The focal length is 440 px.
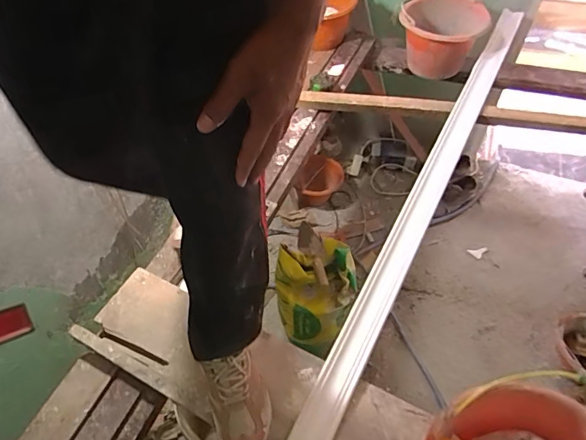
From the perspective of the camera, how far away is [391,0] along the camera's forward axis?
1.738m

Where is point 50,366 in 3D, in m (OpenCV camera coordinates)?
(-0.738, 0.444, 1.290)

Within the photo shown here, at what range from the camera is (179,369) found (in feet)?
2.934

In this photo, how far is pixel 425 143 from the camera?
213.3 centimetres

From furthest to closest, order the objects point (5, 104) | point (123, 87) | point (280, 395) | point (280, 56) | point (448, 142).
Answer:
point (448, 142) > point (5, 104) > point (280, 395) > point (123, 87) > point (280, 56)

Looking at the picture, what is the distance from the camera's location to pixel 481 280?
189.5 centimetres

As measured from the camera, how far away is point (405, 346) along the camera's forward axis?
5.721 ft

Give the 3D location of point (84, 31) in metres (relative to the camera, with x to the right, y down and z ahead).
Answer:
(-0.212, -0.191, 0.425)

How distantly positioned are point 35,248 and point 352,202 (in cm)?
140.7

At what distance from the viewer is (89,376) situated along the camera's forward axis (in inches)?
36.16

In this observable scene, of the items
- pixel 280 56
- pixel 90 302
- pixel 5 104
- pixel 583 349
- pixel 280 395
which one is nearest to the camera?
pixel 280 56

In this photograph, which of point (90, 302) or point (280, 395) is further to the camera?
point (90, 302)

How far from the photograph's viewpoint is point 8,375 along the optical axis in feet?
3.840

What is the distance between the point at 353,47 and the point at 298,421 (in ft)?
4.281

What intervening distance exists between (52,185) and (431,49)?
126.1 centimetres

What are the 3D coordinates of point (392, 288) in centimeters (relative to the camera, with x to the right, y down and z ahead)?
(21.2, 14.8, 97.8)

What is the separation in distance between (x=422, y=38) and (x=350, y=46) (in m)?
0.259

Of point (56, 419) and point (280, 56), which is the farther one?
point (56, 419)

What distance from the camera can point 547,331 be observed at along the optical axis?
167.5 centimetres

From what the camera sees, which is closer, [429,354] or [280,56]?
[280,56]

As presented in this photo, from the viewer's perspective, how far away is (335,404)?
0.837 meters

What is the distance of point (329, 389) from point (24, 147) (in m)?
0.929

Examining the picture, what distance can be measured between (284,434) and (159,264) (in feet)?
1.693
